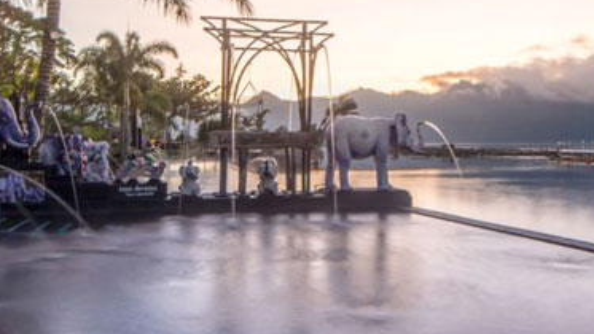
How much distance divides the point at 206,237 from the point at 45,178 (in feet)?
18.3

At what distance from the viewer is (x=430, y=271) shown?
831 cm

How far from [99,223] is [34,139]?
3140 millimetres

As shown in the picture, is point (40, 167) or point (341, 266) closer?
point (341, 266)

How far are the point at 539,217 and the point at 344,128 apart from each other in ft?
35.1

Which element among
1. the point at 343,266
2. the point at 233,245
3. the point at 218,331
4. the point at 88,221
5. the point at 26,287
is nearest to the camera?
the point at 218,331

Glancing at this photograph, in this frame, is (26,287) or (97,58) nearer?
(26,287)

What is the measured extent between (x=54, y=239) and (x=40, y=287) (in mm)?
3835

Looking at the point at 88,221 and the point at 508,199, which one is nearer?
the point at 88,221

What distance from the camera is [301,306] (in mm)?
6409

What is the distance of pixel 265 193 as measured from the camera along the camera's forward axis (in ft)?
50.9

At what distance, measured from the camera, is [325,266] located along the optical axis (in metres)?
8.54

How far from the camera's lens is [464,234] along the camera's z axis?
11.8m

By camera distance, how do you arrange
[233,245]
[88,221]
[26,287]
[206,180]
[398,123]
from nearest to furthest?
[26,287] → [233,245] → [88,221] → [398,123] → [206,180]

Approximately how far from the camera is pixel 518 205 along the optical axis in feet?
91.8

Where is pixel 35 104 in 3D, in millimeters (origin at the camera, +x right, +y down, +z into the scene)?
(-6621, -1614, 16388)

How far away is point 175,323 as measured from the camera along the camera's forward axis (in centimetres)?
577

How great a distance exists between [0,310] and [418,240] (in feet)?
22.2

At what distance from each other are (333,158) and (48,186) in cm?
685

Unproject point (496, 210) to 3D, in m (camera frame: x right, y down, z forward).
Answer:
(7.75, 1.67, 25.29)

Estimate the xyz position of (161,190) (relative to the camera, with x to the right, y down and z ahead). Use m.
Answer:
(-3.07, 0.50, 14.85)

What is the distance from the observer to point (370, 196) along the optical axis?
15741mm

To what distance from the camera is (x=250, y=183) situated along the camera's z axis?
101 ft
